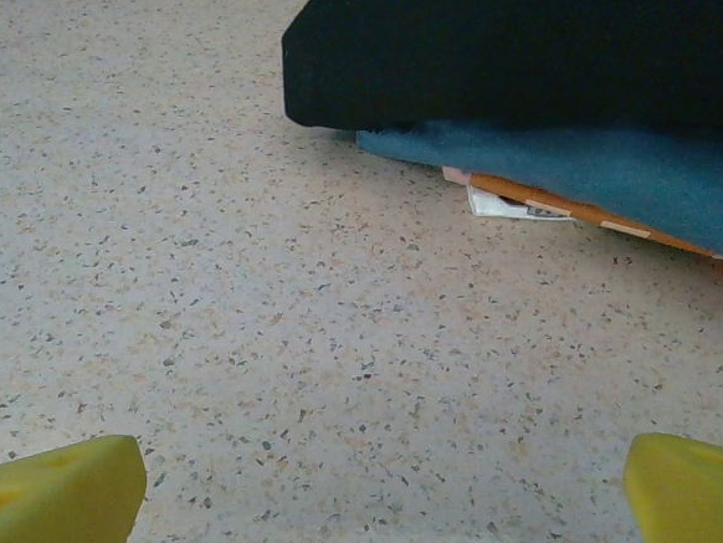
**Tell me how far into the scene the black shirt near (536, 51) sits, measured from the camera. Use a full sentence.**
Looking through the camera, the black shirt near (536, 51) is about 0.184 m away.

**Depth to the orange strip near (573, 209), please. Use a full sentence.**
The range from the camera to the orange strip near (573, 209) is 0.214 m.

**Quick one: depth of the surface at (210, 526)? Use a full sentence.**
The surface at (210, 526) appears at a camera distance of 0.147 m.

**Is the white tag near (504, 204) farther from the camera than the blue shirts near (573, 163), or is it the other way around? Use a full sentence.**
In terms of distance to the camera, between the white tag near (504, 204) and the blue shirts near (573, 163) the larger belongs to the white tag.

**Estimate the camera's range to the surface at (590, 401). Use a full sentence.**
The camera sees the surface at (590, 401) at a depth of 0.176 m.

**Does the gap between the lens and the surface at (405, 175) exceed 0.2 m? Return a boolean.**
True

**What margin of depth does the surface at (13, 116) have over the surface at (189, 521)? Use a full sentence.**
The additional distance from the camera to the surface at (13, 116), beyond the surface at (189, 521), is 0.131 m.

